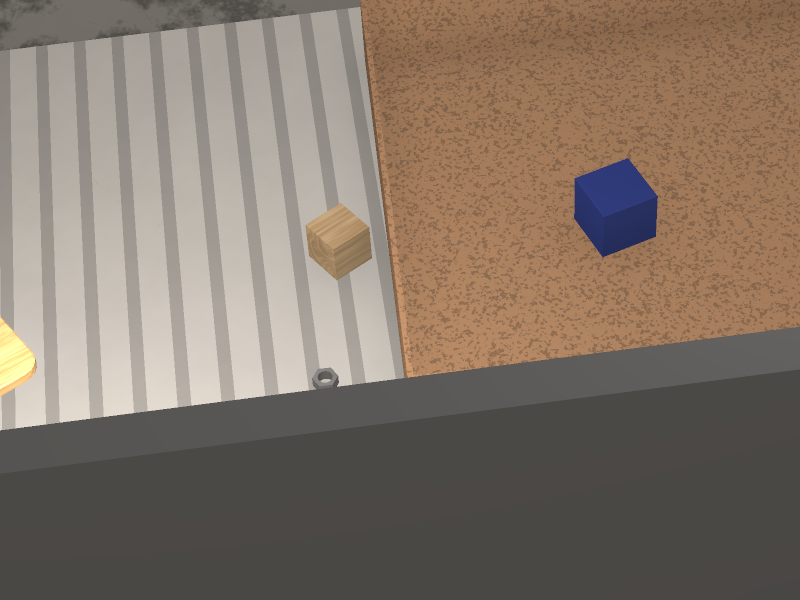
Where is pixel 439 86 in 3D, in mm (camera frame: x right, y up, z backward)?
(31, 169, -1796)

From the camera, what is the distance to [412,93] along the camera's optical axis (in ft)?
5.879

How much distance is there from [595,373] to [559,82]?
98.3 centimetres

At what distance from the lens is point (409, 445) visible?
83.1cm

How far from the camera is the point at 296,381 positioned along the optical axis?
160.6 cm

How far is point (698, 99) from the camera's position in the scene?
1771 mm

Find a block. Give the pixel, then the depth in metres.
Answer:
(338,241), 1.648 metres

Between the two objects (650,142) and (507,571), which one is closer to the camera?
(507,571)

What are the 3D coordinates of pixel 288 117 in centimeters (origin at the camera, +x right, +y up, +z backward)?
(-8.8, 14.4, -178.5)

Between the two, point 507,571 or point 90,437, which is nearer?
point 90,437

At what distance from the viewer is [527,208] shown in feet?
5.585

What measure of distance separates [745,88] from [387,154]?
287 millimetres

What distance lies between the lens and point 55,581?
0.866 m

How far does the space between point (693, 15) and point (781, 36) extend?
72 millimetres

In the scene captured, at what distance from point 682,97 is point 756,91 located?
0.191 ft

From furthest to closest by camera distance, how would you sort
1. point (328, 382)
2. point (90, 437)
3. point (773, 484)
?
point (328, 382)
point (773, 484)
point (90, 437)

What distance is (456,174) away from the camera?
1730 mm

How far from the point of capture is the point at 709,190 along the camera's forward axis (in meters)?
1.705
